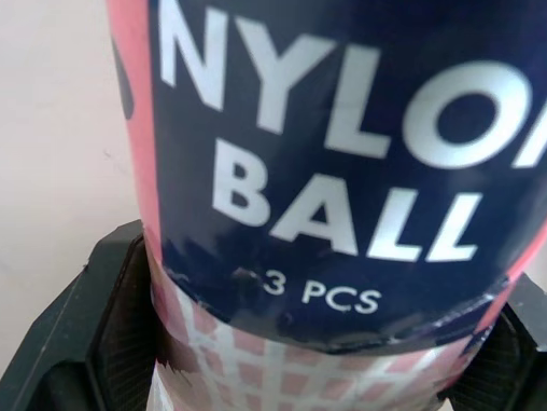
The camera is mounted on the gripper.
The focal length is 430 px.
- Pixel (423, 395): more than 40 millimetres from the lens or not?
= Yes.
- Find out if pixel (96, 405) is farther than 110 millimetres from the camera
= No.
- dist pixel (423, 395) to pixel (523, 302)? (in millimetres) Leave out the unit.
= 21
